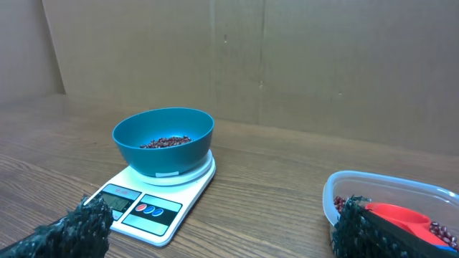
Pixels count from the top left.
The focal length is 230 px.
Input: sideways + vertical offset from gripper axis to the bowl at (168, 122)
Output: The alignment correction needed for the bowl at (168, 122) in the end effector's frame is 123 mm to the left and 115 mm down.
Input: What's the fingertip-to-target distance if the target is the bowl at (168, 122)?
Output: The bowl at (168, 122) is located 400 mm from the end effector's fingertips.
